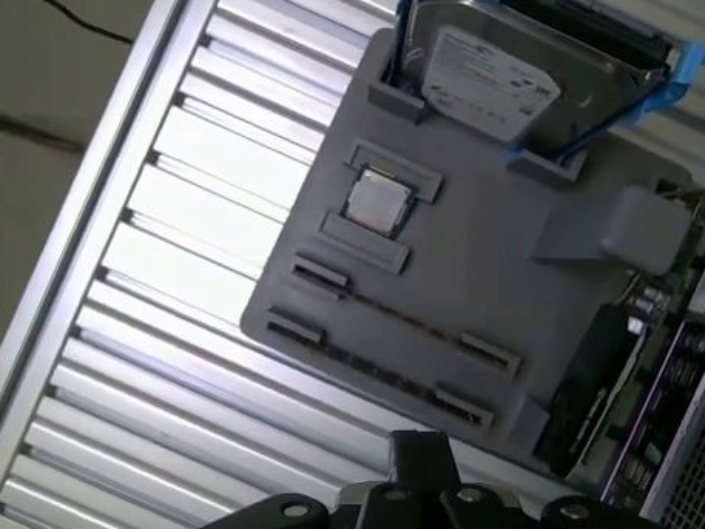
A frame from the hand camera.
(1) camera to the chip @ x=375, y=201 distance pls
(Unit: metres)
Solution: The chip @ x=375, y=201 sits about 0.364 m away.
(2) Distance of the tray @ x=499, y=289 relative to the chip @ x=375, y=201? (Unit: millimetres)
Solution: About 92 mm.
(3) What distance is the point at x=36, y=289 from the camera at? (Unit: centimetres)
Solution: 38.4 cm, roughly.
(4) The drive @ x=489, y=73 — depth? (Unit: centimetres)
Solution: Close to 27.4 cm.
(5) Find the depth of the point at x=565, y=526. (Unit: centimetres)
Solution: Looks like 10.1 cm.
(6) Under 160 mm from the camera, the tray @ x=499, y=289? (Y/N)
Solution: N.
